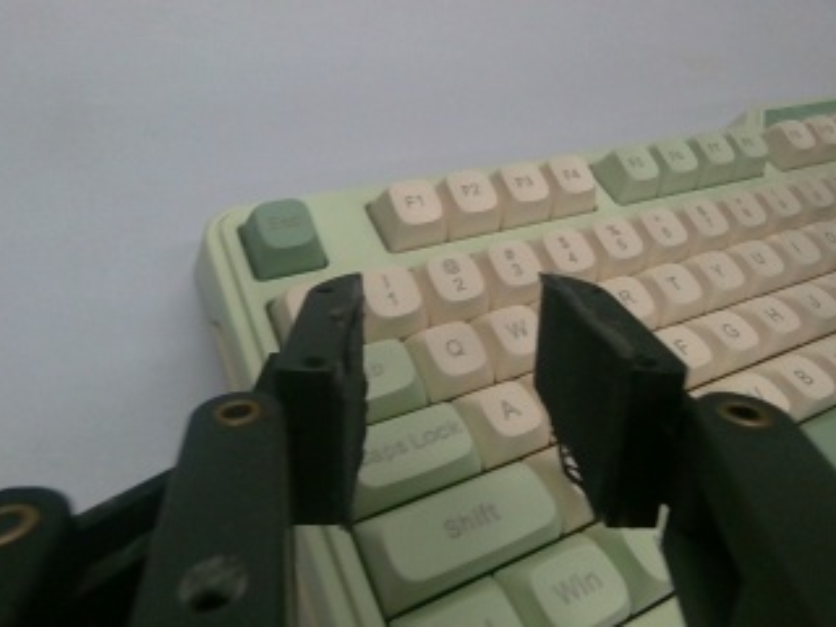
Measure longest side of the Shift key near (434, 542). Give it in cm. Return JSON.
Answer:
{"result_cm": 3.9}
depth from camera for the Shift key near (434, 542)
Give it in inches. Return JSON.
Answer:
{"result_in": 4.3}
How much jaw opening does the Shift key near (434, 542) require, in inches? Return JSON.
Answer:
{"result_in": 0.7}
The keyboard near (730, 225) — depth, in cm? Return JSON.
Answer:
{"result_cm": 18.7}
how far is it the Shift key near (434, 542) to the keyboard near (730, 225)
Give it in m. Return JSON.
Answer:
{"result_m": 0.149}
